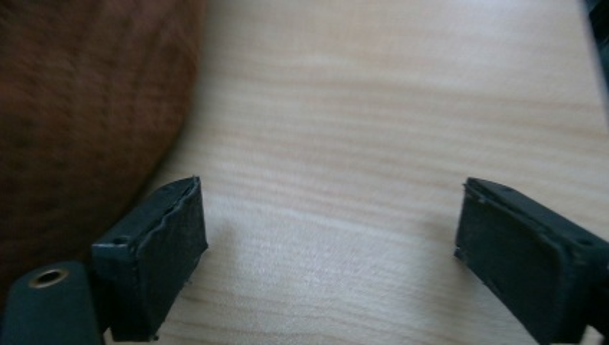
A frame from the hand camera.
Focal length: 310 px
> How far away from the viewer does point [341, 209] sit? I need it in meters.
0.140 meters from the camera.
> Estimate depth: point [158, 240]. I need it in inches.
Point [158, 240] sits about 2.7 inches away.
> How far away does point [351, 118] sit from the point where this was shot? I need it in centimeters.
16.0 centimeters from the camera.
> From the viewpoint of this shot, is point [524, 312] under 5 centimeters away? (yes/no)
no
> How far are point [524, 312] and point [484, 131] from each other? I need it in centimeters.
It comes to 10.5 centimeters.
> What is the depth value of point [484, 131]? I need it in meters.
It's about 0.153 meters away.
